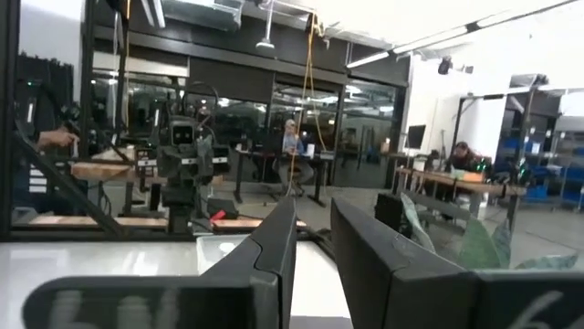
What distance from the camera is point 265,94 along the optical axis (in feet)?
15.263

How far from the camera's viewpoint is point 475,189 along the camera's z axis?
2.871m

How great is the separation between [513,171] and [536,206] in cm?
255.1

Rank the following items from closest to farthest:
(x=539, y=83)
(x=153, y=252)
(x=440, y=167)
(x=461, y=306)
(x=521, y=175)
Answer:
(x=461, y=306)
(x=153, y=252)
(x=521, y=175)
(x=440, y=167)
(x=539, y=83)

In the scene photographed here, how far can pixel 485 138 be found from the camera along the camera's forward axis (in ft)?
12.783

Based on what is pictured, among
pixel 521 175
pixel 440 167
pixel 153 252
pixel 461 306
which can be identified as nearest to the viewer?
pixel 461 306

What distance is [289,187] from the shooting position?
4642mm

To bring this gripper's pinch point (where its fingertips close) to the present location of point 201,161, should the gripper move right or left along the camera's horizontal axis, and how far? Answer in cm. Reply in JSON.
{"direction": "left", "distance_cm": 18.0}

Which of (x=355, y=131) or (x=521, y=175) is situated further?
(x=355, y=131)

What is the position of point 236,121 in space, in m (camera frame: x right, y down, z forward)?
(-0.793, -0.644, 4.486)

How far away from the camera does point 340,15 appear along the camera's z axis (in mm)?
4086

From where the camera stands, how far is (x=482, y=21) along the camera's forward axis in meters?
3.455

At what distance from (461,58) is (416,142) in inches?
66.83

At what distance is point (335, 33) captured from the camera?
461.6cm

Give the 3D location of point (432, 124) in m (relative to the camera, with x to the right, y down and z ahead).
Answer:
(2.198, -0.605, 4.575)

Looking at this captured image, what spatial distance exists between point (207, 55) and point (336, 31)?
1.984 meters

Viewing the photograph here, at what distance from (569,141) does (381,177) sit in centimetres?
288.4

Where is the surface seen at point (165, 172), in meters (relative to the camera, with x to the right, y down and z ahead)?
(-0.233, 0.015, 0.558)

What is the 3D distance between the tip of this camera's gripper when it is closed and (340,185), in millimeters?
5142

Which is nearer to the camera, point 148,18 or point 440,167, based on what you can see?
point 440,167

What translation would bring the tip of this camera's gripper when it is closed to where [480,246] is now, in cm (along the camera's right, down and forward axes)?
(17.8, 6.3, 18.3)

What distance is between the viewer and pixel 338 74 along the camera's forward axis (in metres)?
4.928

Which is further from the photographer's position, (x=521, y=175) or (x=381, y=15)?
(x=381, y=15)

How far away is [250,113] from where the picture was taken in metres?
4.522

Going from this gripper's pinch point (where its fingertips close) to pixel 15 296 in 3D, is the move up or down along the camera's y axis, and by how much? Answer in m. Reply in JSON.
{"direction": "down", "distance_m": 0.185}

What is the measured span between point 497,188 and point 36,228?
11.107ft

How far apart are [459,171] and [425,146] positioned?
799mm
